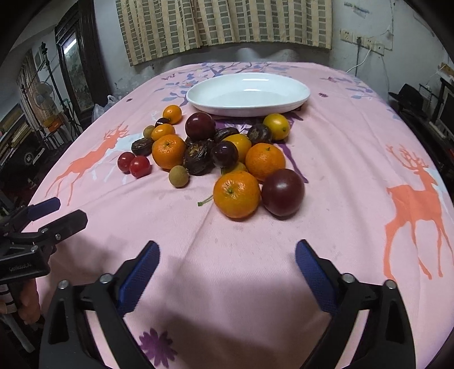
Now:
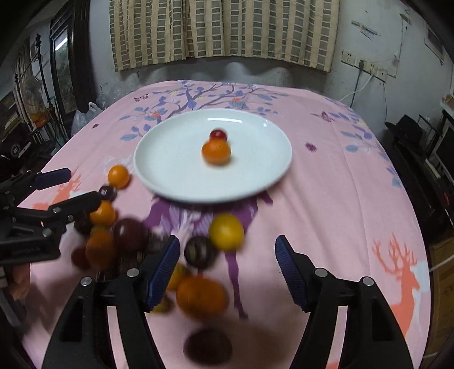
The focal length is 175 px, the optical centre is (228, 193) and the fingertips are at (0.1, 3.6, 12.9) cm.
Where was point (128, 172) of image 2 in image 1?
[181, 111]
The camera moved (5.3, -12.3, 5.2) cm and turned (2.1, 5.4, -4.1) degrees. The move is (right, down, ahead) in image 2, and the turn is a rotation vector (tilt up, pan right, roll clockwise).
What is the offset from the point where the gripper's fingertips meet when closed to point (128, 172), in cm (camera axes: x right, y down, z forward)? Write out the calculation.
Same point in image 1: (181, 111)
Lens distortion: too large to triangulate
Estimated depth ~ 25.2 cm
Right of the camera ~ -16.3 cm
Down from the camera ~ -3.4 cm
Offset = (right, down, depth) - fingertips = (-16.3, -3.4, 25.2) - (0.1, 3.6, 12.9) = (-16.4, -7.0, 12.3) cm
If I closed now, would that point be between the fingertips? no
